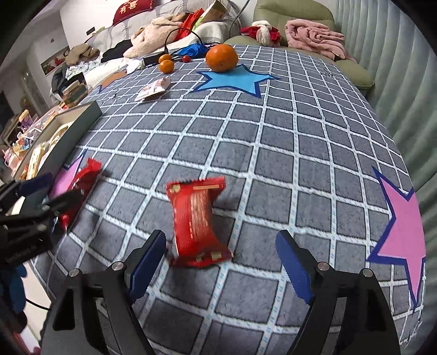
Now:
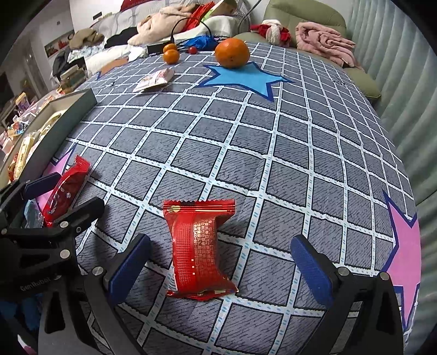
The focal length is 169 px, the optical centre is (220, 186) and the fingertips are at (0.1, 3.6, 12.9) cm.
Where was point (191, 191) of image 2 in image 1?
[189, 177]
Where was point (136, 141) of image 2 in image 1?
[141, 142]
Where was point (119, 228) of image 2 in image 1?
[129, 213]
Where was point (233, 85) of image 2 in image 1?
[224, 87]
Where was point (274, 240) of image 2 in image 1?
[265, 212]
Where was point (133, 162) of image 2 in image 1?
[140, 159]
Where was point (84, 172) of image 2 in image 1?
[96, 171]
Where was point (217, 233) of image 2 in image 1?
[212, 207]
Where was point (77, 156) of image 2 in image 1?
[89, 159]
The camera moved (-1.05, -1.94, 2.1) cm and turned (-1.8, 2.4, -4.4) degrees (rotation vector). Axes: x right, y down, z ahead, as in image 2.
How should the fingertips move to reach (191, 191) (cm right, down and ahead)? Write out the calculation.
In image 1: (189, 177)
Lens distortion: small
Without the rotation = (189, 177) rotated by (1.8, -2.4, 4.4) degrees = (183, 169)
Disparity in y = 169 - 191 = -22 px
Pixels from centre = 169 - 186 = -17 px
Depth = (focal length * move down - pixels from centre * move ahead) / disparity = (169 * (-1.94) - (-17) * 2.1) / (-22) = (-327.86 - (-35.7)) / (-22) = -292.16 / (-22) = 13.3 cm
Right of the camera = (x - centre x) * depth / focal length = (191 - 220) * 13.3 / 169 = -2.3 cm
Down from the camera = (y - centre y) * depth / focal length = (191 - 186) * 13.3 / 169 = 0.4 cm
From the fingertips = (right, down, depth) - fingertips = (-2.3, 0.4, 13.3) - (0.1, 3.6, 12.9) = (-2.4, -3.2, 0.4) cm
Between the fingers? no
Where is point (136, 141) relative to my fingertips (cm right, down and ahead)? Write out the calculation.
In image 1: (141, 142)
Lens distortion: too large to triangulate
Depth ≈ 15.9 cm
Right of the camera ≈ -8.9 cm
Down from the camera ≈ -4.8 cm
From the fingertips = (right, down, depth) - fingertips = (-8.9, -4.8, 15.9) - (0.1, 3.6, 12.9) = (-9.0, -8.4, 3.0) cm
Between the fingers? no
